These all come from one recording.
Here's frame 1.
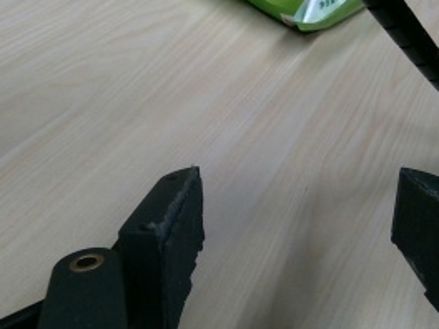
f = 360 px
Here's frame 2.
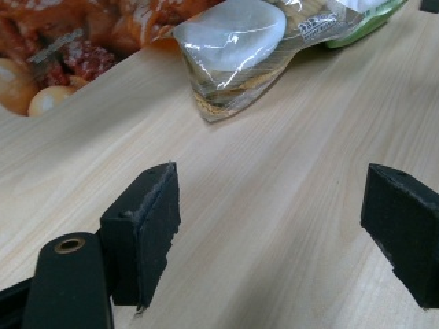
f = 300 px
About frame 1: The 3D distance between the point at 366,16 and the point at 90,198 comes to 10.7 in.
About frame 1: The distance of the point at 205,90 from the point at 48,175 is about 4.0 in.
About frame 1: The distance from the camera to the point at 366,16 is 12.1 in.
